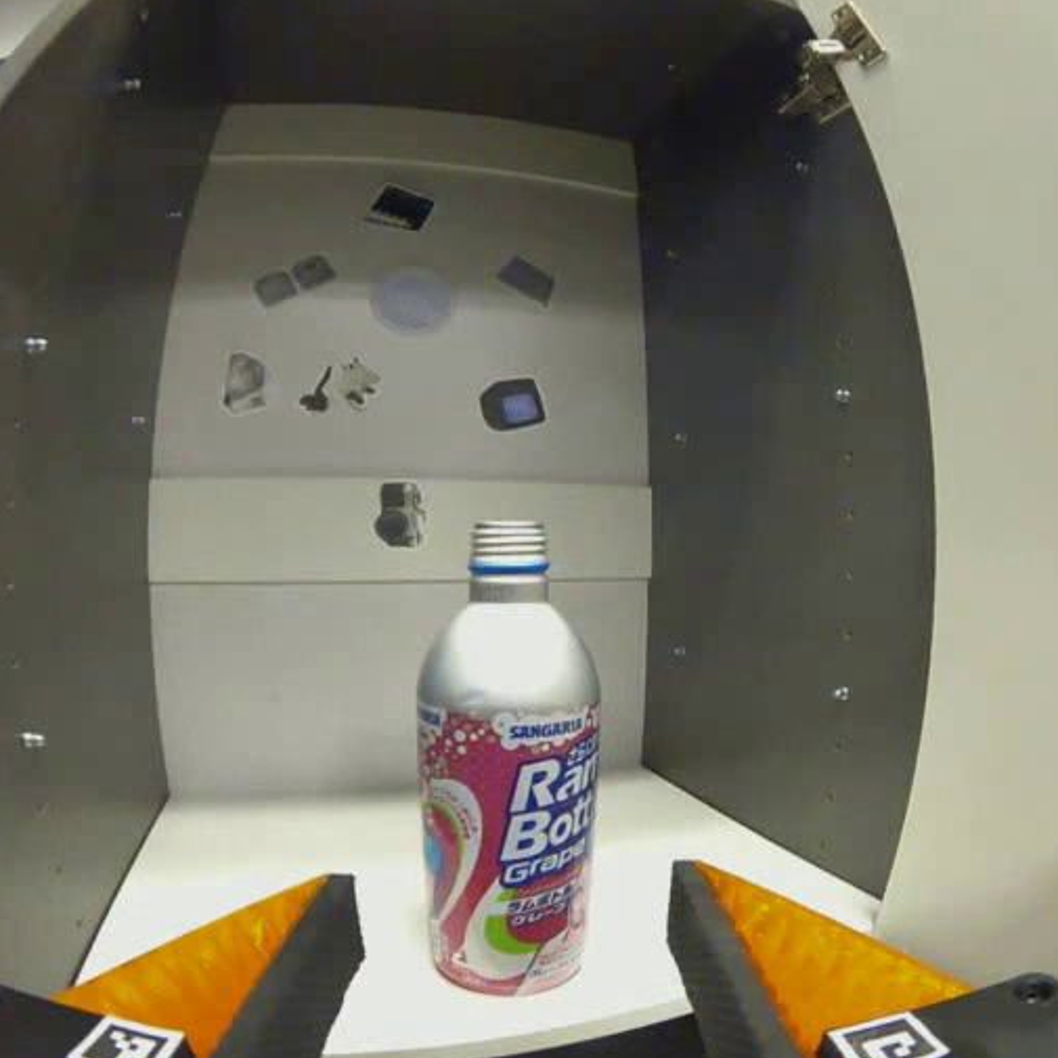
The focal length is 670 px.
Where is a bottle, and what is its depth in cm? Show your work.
Location: (512, 686)
Endpoints: (420, 758), (596, 758)
Span in pixels = 596 − 420 = 176 px
Physical span ≈ 5.7 cm
Depth = focal length × physical span ÷ span in pixels = 670 × 5.7 ÷ 176 = 21.7 cm
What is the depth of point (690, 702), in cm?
41.8
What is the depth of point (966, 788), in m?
0.191
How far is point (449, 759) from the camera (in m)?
0.204
